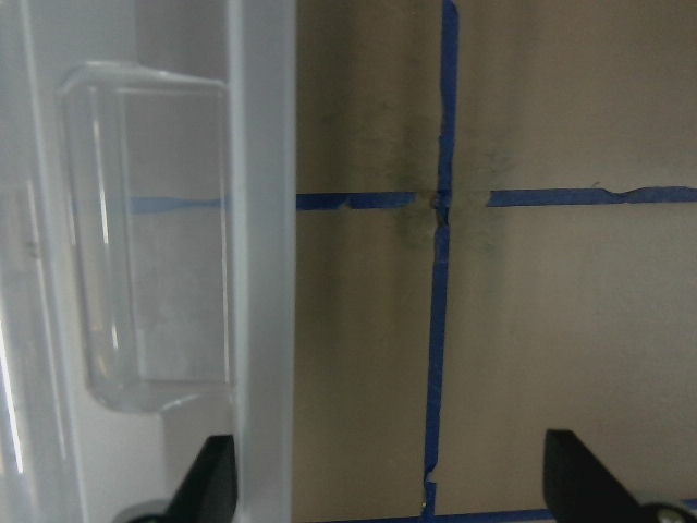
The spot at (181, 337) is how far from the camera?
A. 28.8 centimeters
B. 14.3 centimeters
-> A
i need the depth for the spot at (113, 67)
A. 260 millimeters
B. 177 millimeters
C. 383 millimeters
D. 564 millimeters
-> A
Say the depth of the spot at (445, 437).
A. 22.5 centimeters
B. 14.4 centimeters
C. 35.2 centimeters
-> C
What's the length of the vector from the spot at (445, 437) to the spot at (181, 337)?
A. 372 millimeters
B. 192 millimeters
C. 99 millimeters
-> B
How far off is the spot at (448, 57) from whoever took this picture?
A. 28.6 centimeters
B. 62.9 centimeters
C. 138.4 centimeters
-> A
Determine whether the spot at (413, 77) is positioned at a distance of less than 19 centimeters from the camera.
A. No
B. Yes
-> A
